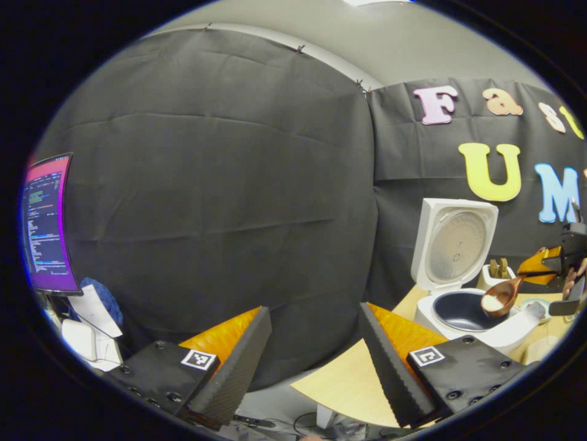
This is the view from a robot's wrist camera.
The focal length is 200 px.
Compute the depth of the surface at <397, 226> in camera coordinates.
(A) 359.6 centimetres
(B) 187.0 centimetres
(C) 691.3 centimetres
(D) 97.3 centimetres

D

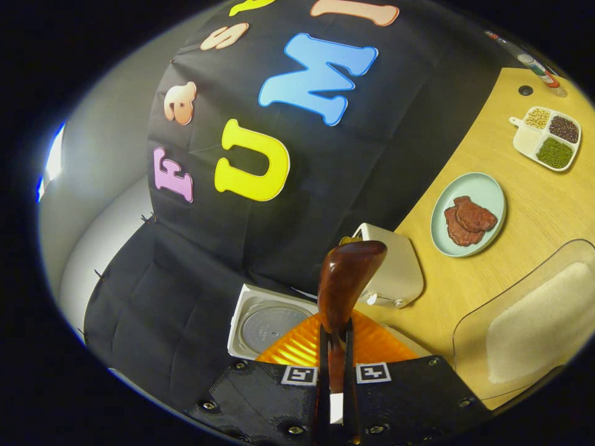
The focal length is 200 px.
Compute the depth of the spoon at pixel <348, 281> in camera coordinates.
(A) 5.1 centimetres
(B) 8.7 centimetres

B

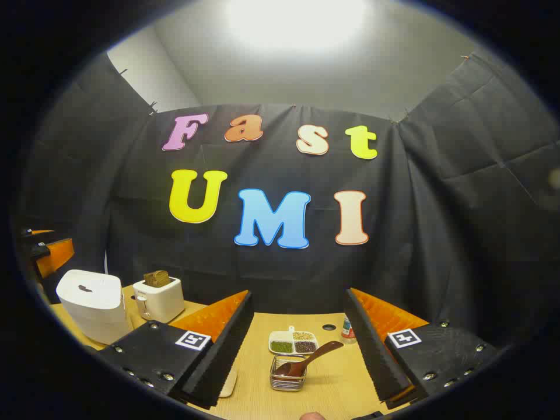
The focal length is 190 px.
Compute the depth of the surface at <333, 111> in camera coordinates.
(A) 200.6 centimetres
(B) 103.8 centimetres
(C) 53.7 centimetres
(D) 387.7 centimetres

B

